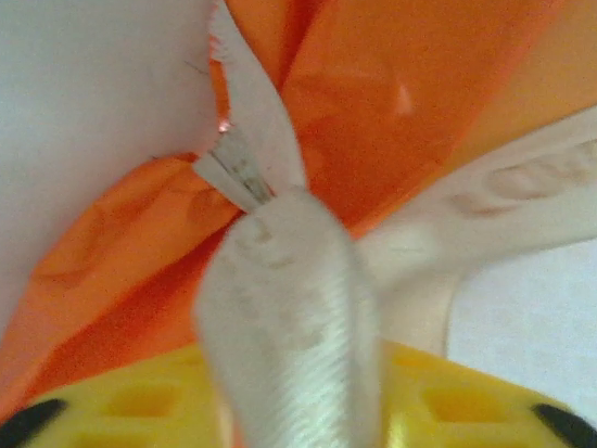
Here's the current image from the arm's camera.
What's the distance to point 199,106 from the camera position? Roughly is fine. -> 5 in
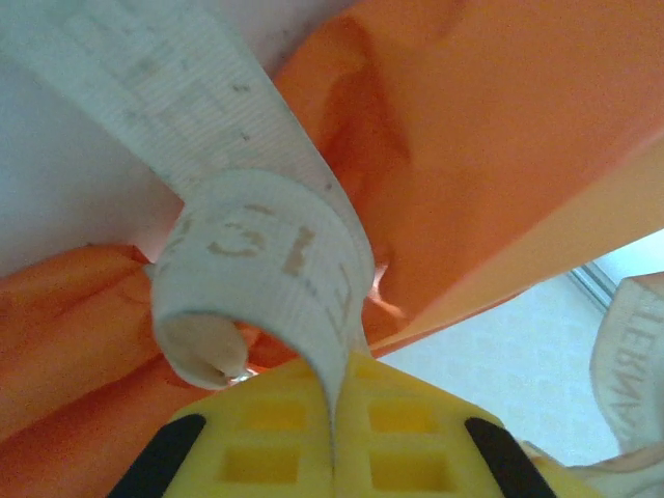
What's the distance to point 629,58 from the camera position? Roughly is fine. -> 3 in
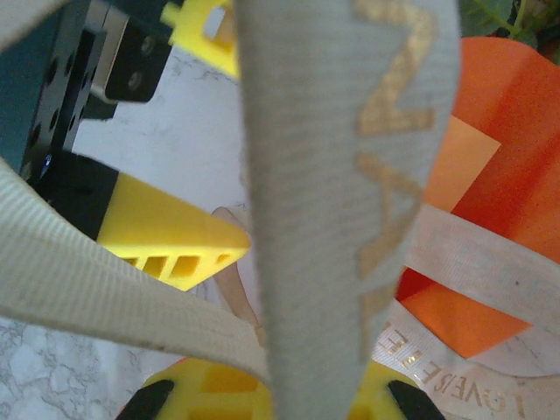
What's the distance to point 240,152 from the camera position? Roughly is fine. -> 11 in
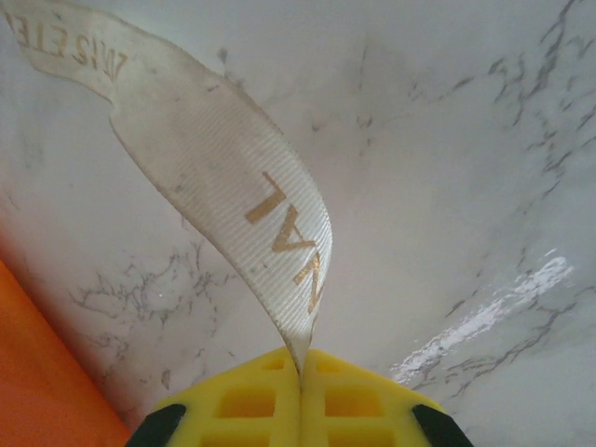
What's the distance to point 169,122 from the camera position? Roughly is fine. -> 4 in
